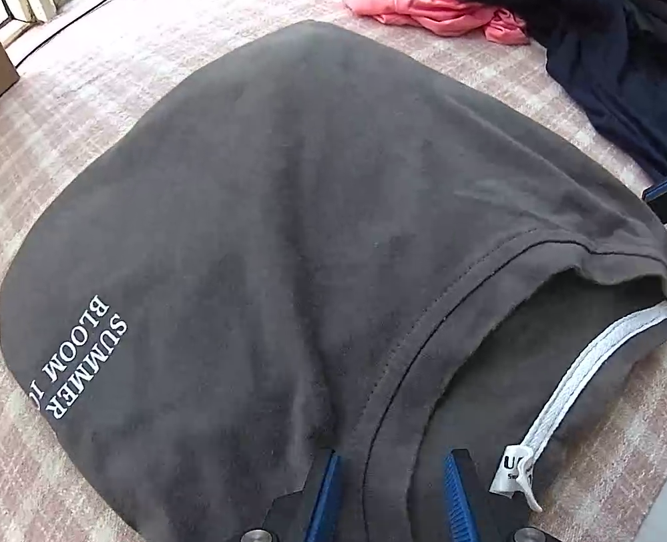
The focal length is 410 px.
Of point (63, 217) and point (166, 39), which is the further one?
point (166, 39)

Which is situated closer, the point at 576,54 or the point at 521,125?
the point at 521,125

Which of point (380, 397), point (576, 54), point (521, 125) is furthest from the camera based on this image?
point (576, 54)

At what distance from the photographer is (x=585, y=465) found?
14.6 cm

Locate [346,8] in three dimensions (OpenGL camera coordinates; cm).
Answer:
(0.1, 21.7, -28.6)

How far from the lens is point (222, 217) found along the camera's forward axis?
0.16 metres

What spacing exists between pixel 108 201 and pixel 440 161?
14.7 cm

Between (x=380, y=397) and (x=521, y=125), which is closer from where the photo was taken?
(x=380, y=397)

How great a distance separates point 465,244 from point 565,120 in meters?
0.17

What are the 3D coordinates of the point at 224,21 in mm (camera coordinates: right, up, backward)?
(-93, 204, -280)

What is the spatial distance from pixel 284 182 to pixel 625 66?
11.59 inches

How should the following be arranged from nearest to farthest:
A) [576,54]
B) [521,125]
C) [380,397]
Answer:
[380,397] → [521,125] → [576,54]

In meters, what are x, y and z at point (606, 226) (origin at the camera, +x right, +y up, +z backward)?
(0.129, 0.027, -0.167)

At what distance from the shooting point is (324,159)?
17.2 centimetres

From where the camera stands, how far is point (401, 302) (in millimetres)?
148

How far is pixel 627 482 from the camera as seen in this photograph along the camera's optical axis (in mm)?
141

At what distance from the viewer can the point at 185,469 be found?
11.9cm

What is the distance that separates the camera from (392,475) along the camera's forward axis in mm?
123

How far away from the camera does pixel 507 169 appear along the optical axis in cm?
17.6

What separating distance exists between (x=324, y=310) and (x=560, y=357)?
0.10m

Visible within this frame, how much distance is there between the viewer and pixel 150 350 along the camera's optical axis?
0.14m

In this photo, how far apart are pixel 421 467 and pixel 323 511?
2.05 inches
